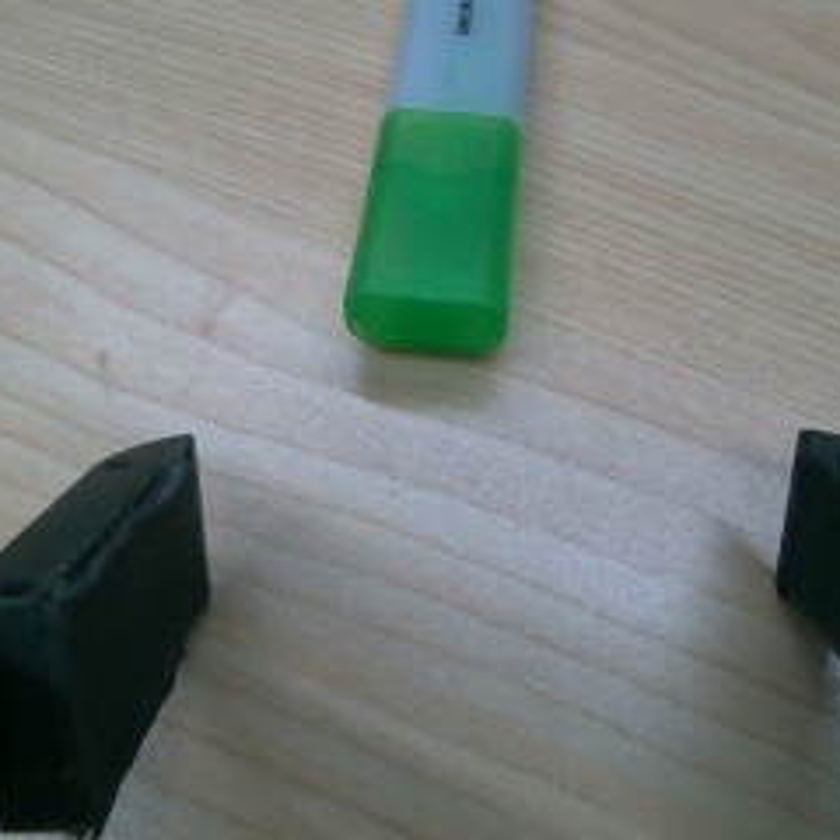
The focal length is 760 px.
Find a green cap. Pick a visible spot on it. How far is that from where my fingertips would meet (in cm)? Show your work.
Where the fingertips would meet: at (486, 464), depth ~ 11.2 cm
Green cap: at (439, 229), depth ~ 11.4 cm
Forward = object depth - fingertip depth = 11.4 - 11.2 = 0.2 cm
Right of the fingertips ~ -0.7 cm
Down from the fingertips ~ -3.5 cm
Distance = sqrt(forward**2 + right**2 + down**2) = sqrt(0.2**2 + (-0.7)**2 + (-3.5)**2) = 3.6 cm
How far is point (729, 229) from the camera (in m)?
0.135
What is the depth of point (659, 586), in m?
0.104
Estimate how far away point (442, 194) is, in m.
0.117
